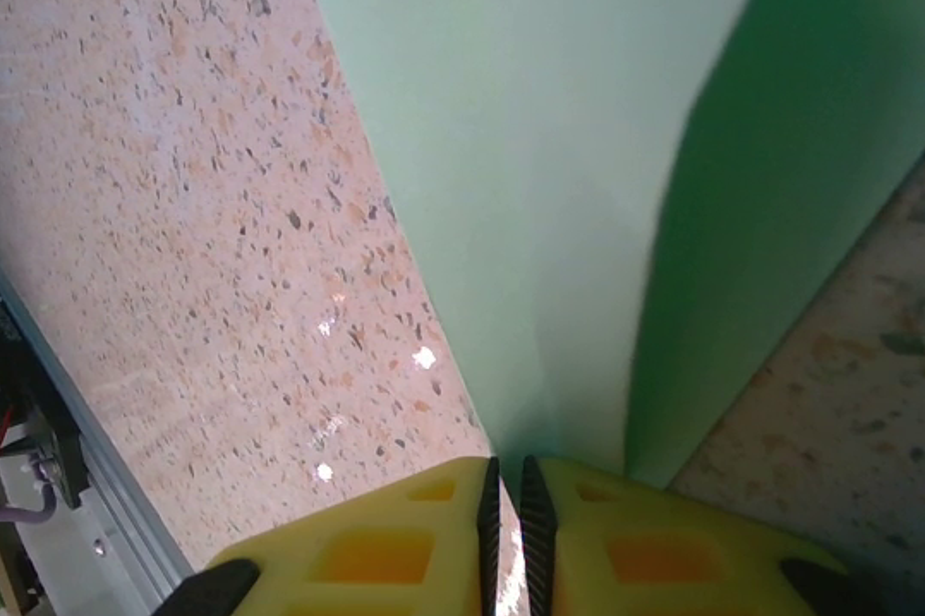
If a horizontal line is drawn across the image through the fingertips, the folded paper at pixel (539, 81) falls above it.
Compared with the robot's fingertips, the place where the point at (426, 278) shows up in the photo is higher.
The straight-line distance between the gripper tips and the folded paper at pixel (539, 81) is 5.6 cm.
